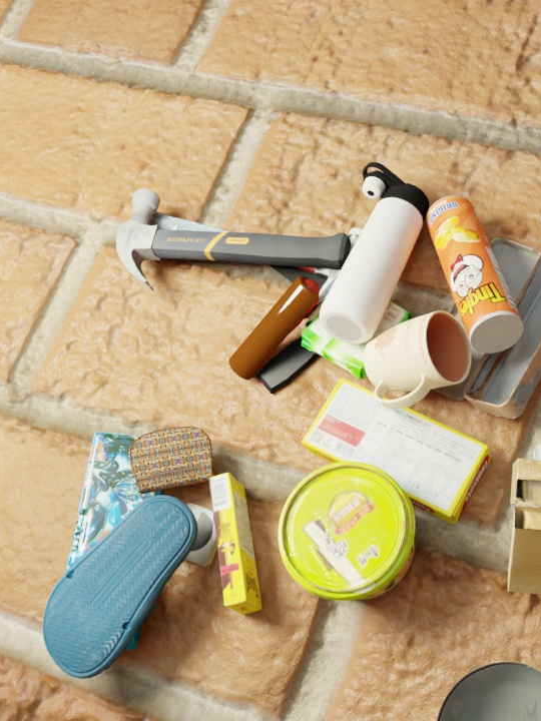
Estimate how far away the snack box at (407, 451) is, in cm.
105.0
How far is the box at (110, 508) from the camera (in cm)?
107.5
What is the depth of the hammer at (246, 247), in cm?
117.4
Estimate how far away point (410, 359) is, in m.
0.994
